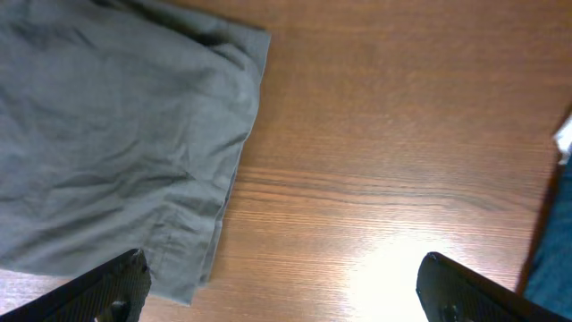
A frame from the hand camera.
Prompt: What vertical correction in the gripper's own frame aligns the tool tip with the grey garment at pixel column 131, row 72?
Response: up: 2.8cm

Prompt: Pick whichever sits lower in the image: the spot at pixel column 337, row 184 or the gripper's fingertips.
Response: the gripper's fingertips

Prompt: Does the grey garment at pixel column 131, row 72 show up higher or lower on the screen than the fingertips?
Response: higher

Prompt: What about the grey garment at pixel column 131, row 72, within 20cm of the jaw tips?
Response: no

